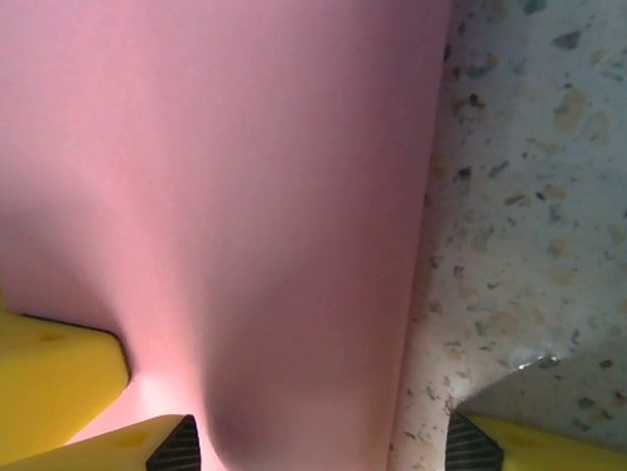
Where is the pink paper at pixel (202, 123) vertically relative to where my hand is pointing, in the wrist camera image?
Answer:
Up: 5.6 cm.
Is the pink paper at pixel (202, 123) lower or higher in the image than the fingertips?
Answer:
Higher.
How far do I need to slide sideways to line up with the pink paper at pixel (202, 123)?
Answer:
Left: 2.0 cm.
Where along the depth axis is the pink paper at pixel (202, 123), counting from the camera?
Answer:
8.0 cm.
